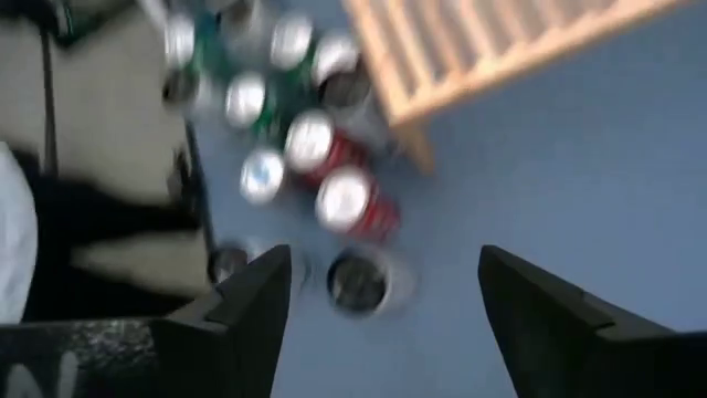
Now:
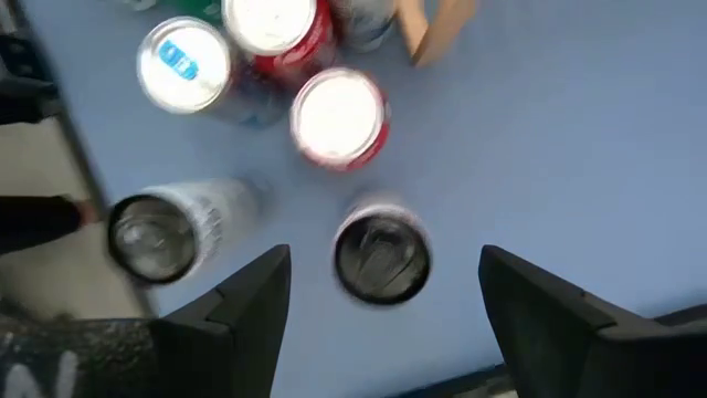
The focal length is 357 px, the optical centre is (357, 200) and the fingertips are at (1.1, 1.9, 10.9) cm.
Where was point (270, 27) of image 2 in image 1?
[309, 152]
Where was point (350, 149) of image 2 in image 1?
[350, 220]
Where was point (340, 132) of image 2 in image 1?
[344, 208]
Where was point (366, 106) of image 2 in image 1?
[359, 191]
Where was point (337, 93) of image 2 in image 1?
[343, 186]
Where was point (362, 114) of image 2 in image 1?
[357, 196]
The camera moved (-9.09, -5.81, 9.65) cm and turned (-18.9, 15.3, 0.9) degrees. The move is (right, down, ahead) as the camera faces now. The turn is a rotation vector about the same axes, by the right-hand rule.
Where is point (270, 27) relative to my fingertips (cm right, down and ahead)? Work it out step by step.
Match in image 1: (309, 152)
Lens distortion: small
Without the rotation = (309, 152) rotated by (18.9, -15.3, -0.9) degrees = (191, 13)
Shift in x = 191 - 270 = -79 px
Pixels from centre = 191 - 357 = -166 px
Depth = (focal length · move right - pixels from centre · move ahead) / shift = (357 · (-9.09) - (-166) · 9.65) / (-79) = (-3245.13 - (-1601.9)) / (-79) = -1643.23 / (-79) = 20.8 cm
Right of the camera ≈ -5.2 cm
Down from the camera ≈ -10.3 cm
Offset = (right, down, depth) - fingertips = (-5.2, -10.3, 20.8) - (1.1, 1.9, 10.9) = (-6.3, -12.2, 9.9) cm
Between the fingers? no
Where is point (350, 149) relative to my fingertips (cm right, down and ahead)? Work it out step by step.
Match in image 1: (350, 220)
Lens distortion: small
Without the rotation = (350, 220) rotated by (18.9, -15.3, -0.9) degrees = (248, 98)
Shift in x = 248 - 350 = -102 px
Pixels from centre = 248 - 357 = -109 px
Depth = (focal length · move right - pixels from centre · move ahead) / shift = (357 · (-9.09) - (-109) · 9.65) / (-102) = (-3245.13 - (-1051.85)) / (-102) = -2193.28 / (-102) = 21.5 cm
Right of the camera = (x - centre x) · depth / focal length = (350 - 357) · 21.5 / 357 = -0.4 cm
Down from the camera = (y - centre y) · depth / focal length = (149 - 200) · 21.5 / 357 = -3.1 cm
Offset = (right, down, depth) - fingertips = (-0.4, -3.1, 21.5) - (1.1, 1.9, 10.9) = (-1.5, -5.0, 10.6) cm
Between the fingers? no
